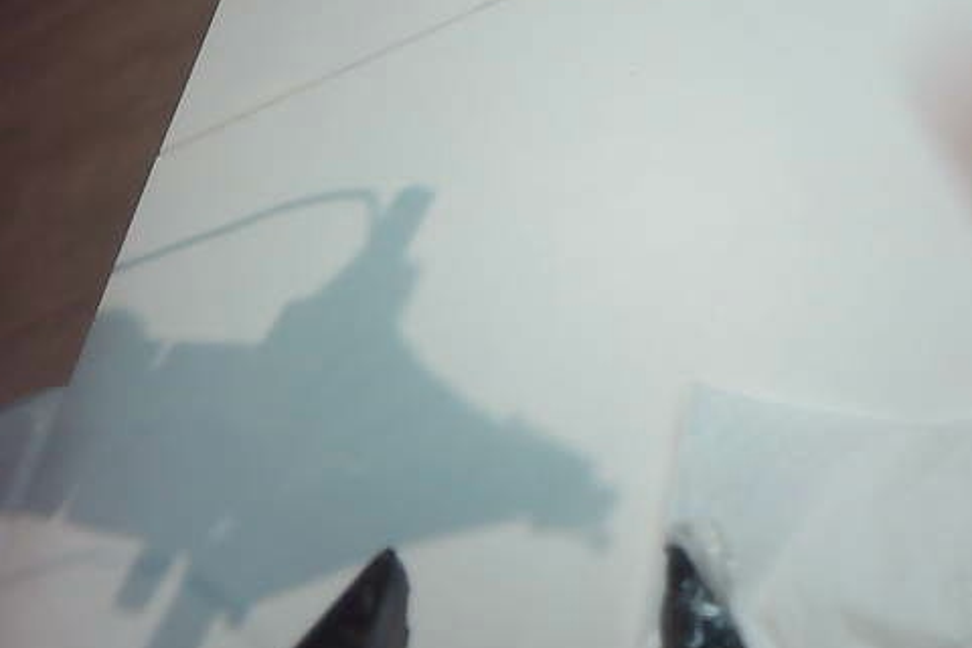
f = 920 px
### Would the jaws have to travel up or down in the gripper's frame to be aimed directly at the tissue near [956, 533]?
down

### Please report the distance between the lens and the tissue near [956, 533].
~6.6 inches

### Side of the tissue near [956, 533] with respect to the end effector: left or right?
right

